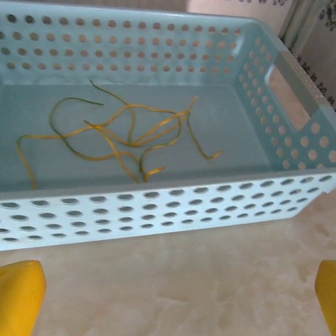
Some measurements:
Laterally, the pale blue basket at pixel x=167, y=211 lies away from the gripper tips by 1 centimeter to the left.
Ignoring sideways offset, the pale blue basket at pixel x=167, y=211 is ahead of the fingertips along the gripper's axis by 8 centimeters.
